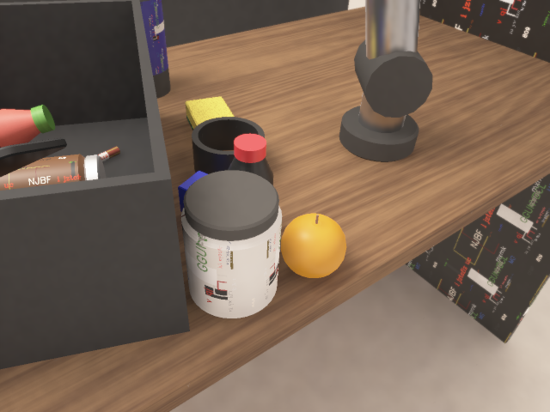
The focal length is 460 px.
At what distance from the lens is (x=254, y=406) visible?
112.8 cm

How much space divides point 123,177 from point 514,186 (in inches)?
20.58

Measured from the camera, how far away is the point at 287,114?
0.726 m

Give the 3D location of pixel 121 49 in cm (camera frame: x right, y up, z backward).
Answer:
(-20.7, 21.1, -62.1)

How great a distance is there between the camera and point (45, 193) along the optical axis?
0.287 metres

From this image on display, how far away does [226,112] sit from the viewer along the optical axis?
666mm

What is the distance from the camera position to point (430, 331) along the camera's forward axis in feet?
4.329

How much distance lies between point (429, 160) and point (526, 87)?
353 millimetres

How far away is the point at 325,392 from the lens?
1.164 metres

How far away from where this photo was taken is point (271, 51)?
3.029 feet

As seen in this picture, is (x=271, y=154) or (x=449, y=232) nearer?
(x=449, y=232)

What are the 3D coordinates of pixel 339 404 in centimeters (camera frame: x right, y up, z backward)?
(15.8, -49.2, -114.1)

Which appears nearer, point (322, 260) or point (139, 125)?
point (322, 260)

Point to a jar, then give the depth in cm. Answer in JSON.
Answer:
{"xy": [232, 242], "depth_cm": 36.3}

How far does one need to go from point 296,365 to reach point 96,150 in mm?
832

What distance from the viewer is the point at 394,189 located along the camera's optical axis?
58.9cm

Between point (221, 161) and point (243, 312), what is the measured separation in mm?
206

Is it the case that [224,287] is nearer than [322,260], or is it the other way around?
[224,287]
